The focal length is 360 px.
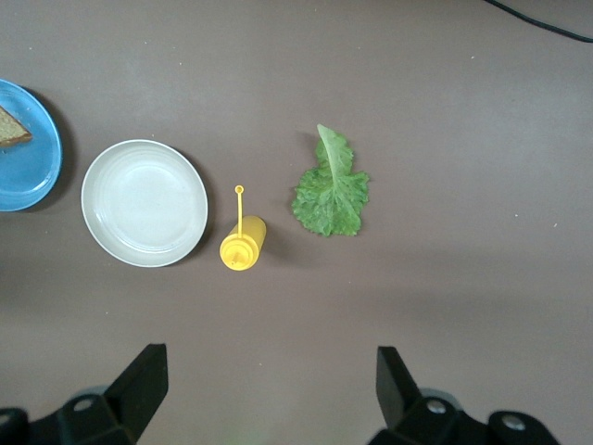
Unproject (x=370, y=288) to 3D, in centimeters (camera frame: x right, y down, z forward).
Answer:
(11.8, 10.7, 59.2)

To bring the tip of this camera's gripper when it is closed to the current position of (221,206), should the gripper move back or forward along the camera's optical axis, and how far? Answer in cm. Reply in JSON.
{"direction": "forward", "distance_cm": 41.0}

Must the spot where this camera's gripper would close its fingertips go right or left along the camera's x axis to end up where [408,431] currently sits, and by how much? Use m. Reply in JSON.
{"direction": "right", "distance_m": 0.039}

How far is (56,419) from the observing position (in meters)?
0.10

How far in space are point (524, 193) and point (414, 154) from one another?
0.608ft

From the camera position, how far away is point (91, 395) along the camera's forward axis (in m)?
0.11

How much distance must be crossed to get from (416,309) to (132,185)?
0.50 meters

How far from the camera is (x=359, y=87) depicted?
535mm

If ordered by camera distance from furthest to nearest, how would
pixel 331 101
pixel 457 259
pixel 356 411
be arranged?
pixel 356 411
pixel 457 259
pixel 331 101

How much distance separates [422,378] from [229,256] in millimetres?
420

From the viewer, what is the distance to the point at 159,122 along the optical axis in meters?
0.55

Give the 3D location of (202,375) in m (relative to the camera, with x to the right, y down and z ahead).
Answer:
(-0.170, 0.268, 0.630)

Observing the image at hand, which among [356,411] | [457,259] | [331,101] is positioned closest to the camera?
[331,101]

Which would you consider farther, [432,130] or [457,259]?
[457,259]

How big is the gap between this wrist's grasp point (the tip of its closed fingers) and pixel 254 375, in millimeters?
511

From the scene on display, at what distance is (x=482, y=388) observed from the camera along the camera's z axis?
2.030ft

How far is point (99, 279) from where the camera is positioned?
60.2cm

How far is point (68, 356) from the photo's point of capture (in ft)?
2.07

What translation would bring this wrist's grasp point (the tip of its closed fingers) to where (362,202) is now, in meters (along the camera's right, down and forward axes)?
(0.111, -0.093, 0.397)

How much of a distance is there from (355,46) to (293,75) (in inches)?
3.93

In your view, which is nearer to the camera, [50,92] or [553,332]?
[50,92]

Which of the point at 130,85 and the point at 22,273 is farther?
the point at 22,273

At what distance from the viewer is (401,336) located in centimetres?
60.5

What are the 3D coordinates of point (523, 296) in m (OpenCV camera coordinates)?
(0.370, 0.119, 0.587)

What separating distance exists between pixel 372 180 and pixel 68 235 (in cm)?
50.5

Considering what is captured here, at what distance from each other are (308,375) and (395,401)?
54.6cm

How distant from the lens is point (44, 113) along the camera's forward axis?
21.17 inches
